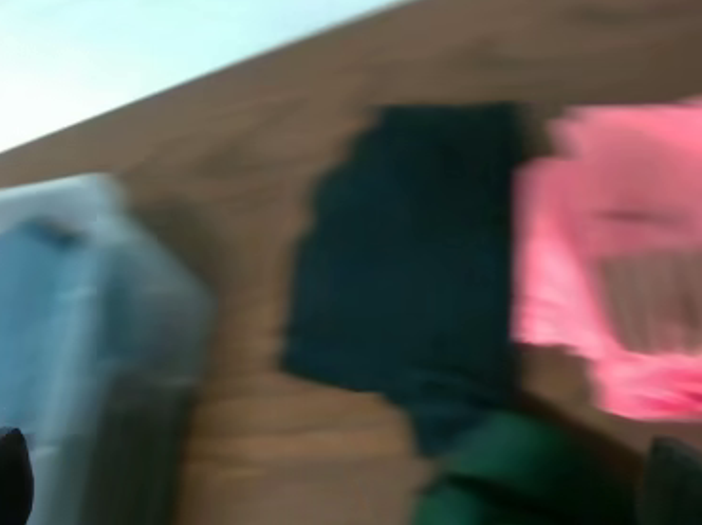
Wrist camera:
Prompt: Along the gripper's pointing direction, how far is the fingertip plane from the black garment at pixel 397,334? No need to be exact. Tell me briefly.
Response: The black garment at pixel 397,334 is 243 mm ahead.

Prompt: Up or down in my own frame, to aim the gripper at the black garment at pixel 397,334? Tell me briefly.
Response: Go down.

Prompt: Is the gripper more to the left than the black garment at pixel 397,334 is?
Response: Yep

